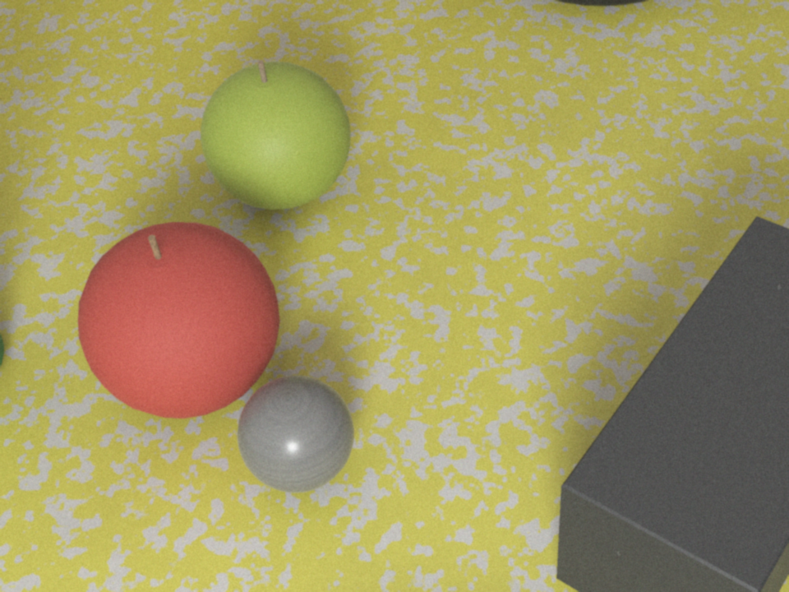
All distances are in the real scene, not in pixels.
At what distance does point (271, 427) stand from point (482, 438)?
0.086 metres

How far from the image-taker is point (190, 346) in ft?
1.324

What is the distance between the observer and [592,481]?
0.346 m

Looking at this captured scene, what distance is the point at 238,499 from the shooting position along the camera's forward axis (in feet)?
1.393

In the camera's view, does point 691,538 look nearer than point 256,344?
Yes

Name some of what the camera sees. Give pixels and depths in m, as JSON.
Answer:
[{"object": "ball", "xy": [295, 433], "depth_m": 0.395}]

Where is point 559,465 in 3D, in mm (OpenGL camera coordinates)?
(61, -63, -423)

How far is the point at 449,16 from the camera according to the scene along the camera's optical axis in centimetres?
61.6

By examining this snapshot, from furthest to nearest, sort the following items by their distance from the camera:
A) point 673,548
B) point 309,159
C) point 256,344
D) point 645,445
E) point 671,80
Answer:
point 671,80
point 309,159
point 256,344
point 645,445
point 673,548

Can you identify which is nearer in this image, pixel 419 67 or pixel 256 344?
pixel 256 344

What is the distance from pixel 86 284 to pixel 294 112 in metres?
0.120

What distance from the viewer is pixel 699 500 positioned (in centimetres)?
33.9

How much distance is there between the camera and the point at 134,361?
1.329ft

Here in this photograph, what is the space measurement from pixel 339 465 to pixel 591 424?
100 millimetres

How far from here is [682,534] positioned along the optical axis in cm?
33.2

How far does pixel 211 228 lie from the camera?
43.3cm

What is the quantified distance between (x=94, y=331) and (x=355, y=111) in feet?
0.689

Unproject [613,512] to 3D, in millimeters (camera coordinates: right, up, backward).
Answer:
(66, -65, -339)
